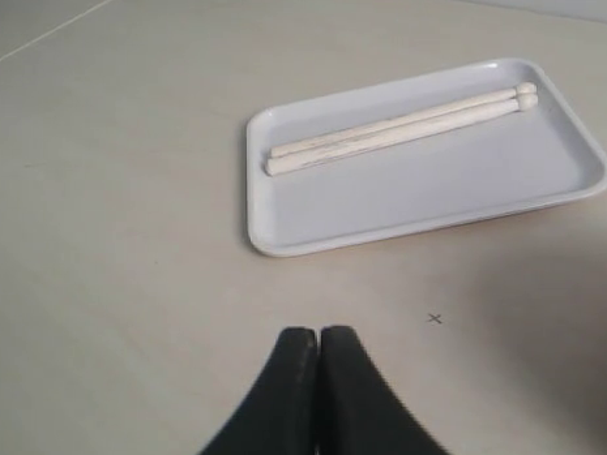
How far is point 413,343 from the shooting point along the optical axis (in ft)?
1.253

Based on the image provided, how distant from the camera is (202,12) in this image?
795 mm

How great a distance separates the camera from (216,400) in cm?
38.3

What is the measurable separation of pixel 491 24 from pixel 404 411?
60.9 centimetres

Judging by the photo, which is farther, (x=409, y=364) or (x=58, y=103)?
(x=58, y=103)

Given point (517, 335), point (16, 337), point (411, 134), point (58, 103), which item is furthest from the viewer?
point (58, 103)

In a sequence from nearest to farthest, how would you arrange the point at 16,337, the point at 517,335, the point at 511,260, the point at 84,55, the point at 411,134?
the point at 517,335 < the point at 511,260 < the point at 16,337 < the point at 411,134 < the point at 84,55

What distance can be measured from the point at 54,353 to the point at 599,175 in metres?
0.386

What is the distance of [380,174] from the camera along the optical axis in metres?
0.496

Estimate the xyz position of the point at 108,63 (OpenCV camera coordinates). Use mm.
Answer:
(-225, -191, 745)

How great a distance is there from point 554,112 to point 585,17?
0.156 meters

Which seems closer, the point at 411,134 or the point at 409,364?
the point at 409,364

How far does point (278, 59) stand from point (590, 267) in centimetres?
39.5

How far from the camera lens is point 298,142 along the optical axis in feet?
1.729

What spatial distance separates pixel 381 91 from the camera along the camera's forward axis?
0.568m

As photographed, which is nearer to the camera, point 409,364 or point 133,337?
point 409,364

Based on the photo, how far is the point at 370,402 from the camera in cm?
8.9

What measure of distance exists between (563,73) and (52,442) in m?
0.475

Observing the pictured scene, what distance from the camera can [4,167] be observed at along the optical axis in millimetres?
621

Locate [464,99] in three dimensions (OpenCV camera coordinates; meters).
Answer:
(0.132, -0.105, 0.522)

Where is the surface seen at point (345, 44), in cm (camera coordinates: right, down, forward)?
(4.3, -18.9, 65.8)

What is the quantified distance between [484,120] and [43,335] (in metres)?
0.368

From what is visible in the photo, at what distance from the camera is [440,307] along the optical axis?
1.300 feet
